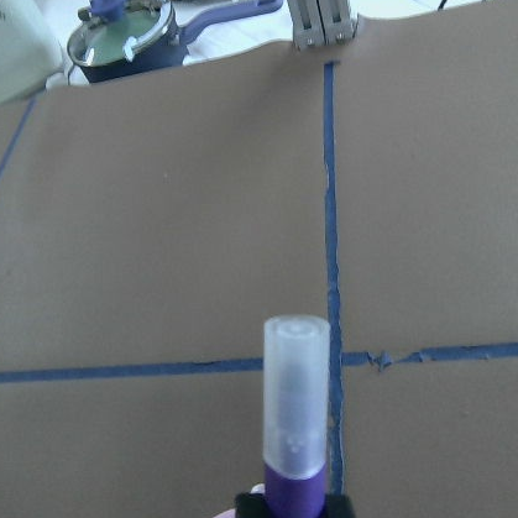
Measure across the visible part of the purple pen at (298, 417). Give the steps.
Actual span ≈ 1.5 cm
Edges: (263, 417), (326, 418)
Span in pixels = √((326 - 263)² + (418 - 417)²) = 63 px
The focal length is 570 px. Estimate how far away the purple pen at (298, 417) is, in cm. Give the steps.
Depth = focal length × actual span / span in pixels = 570 × 1.5 / 63 = 13.6 cm
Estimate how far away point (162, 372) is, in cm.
44.0
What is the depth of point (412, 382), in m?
0.377
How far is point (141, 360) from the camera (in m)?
0.454
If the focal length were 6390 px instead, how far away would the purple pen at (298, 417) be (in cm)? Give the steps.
Depth = focal length × actual span / span in pixels = 6390 × 1.5 / 63 = 152.1 cm
